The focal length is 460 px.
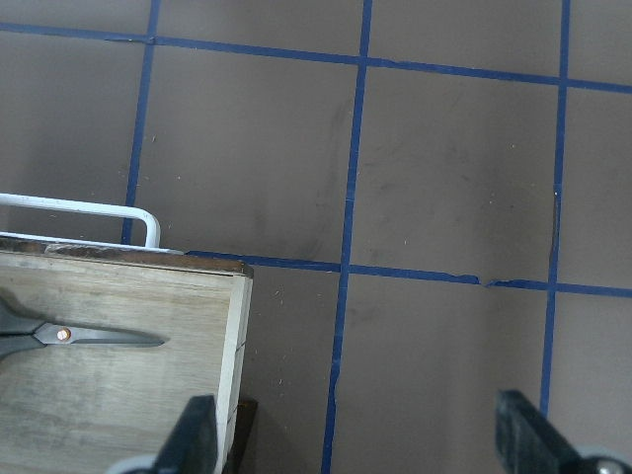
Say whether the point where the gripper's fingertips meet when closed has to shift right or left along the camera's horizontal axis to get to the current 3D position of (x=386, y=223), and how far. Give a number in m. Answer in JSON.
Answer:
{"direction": "right", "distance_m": 0.066}

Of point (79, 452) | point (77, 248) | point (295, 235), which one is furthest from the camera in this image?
point (295, 235)

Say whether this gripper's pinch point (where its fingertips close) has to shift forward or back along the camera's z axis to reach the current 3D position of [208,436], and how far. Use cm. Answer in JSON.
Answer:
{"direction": "back", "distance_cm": 2.3}

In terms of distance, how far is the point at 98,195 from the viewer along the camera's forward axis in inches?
19.94

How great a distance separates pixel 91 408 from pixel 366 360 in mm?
275

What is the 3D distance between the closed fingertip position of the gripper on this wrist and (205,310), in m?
0.247

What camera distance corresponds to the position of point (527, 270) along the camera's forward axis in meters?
0.520

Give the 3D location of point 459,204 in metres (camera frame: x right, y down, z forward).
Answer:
(0.162, -0.038, 0.521)

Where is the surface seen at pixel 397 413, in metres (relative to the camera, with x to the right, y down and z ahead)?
(0.088, 0.193, 0.506)

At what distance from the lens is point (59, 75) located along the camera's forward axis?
20.15 inches

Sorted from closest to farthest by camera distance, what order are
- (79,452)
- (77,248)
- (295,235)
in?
(77,248) < (79,452) < (295,235)

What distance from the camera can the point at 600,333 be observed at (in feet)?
1.704

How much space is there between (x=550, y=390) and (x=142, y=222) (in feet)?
1.617

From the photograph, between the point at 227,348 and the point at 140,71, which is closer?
the point at 227,348

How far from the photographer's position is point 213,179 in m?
0.513

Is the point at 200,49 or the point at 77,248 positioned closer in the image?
the point at 77,248

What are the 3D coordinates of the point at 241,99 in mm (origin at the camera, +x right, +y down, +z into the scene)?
(-86, -157, 518)

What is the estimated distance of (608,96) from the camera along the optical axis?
53.3 cm

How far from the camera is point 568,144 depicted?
0.529 meters

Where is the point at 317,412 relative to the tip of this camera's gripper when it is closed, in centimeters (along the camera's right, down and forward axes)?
(-1.2, 13.3, 34.2)

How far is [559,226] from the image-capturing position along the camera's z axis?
52.4 cm

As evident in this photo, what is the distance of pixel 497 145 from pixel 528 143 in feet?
0.122

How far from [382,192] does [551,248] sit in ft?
0.668

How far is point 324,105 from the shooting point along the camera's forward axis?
52.1 cm

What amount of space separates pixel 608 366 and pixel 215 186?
489 mm

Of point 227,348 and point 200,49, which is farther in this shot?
point 200,49

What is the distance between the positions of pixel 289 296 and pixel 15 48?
0.415 m
